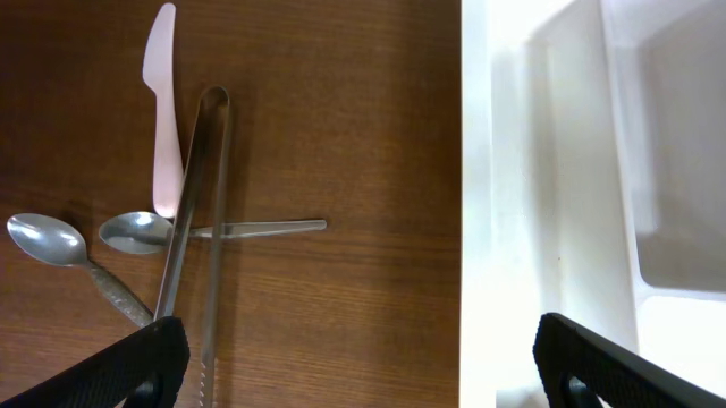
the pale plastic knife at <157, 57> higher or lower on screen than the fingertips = higher
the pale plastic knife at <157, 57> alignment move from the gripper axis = 0.157 metres left, 0.051 metres up
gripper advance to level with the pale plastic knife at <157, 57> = 0.227 metres
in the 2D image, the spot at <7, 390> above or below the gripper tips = below
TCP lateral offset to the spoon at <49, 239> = 0.194 metres left
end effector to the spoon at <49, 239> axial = 0.121 metres
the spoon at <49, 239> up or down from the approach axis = down
